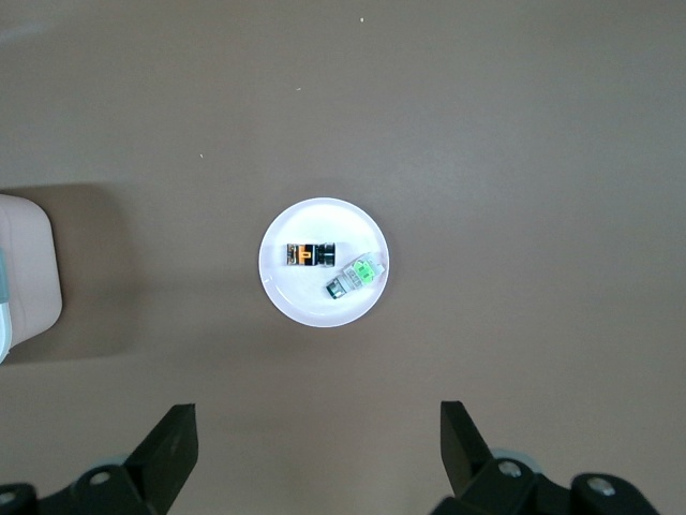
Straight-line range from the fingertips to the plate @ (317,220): 0.44 metres.
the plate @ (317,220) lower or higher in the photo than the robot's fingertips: Higher.
